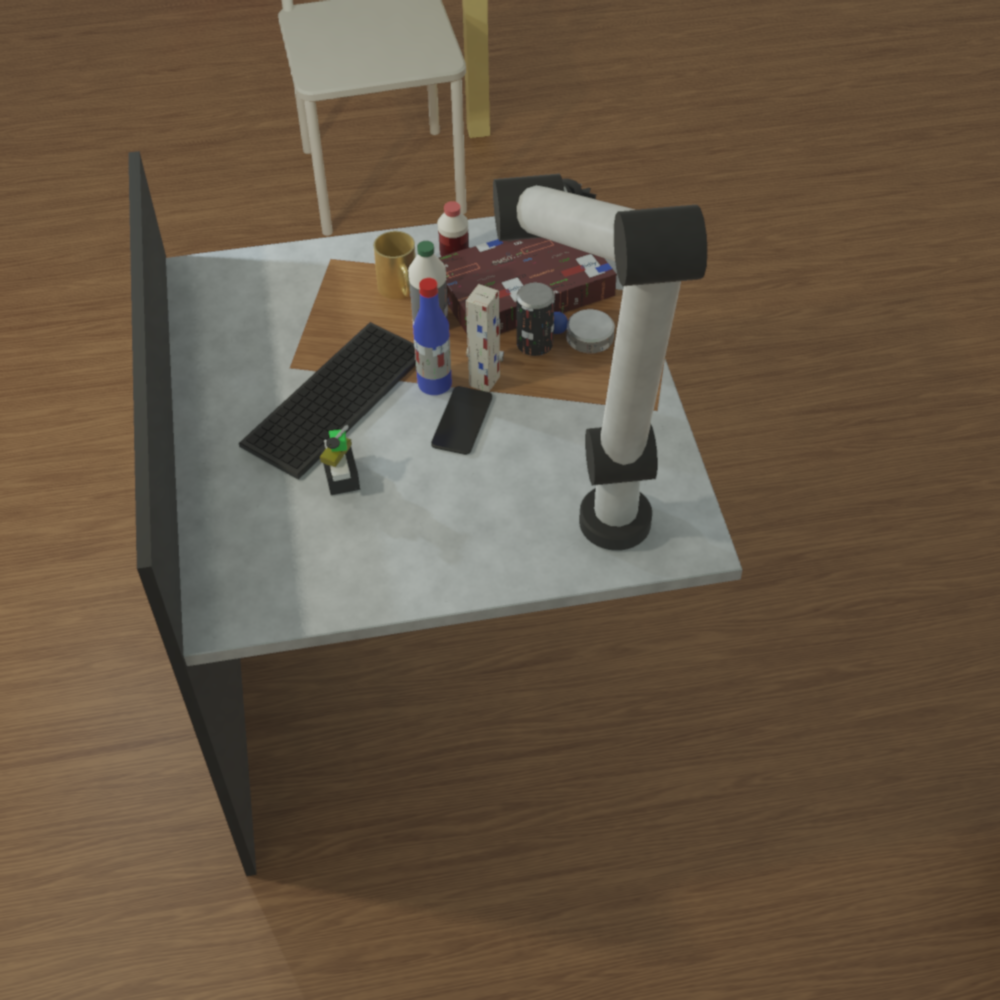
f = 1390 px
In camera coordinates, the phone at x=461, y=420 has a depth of 7.8 ft.
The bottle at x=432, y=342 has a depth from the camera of 7.6 ft.
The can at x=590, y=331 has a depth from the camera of 8.1 ft.
